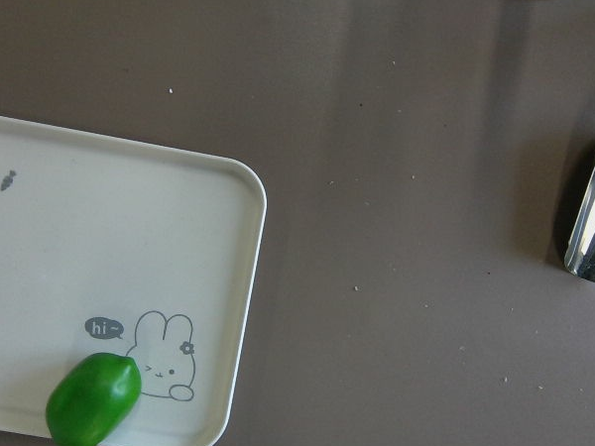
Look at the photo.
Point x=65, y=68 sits 14.0 in from the camera.
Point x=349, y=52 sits 14.5 in from the camera.
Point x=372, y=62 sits 14.5 in from the camera.
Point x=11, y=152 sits 13.7 in from the camera.
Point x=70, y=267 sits 13.6 in from the camera.
